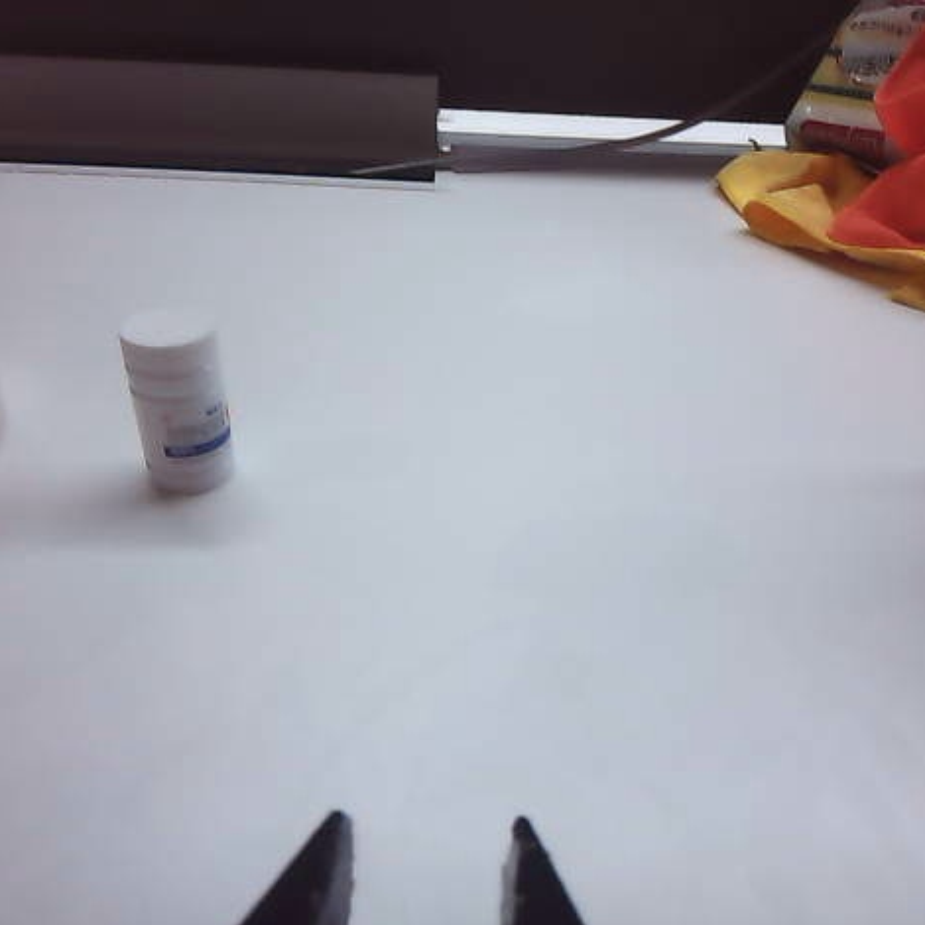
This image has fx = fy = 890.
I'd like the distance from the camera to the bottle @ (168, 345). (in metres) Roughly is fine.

0.31 m

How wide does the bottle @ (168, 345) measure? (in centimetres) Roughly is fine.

3 cm

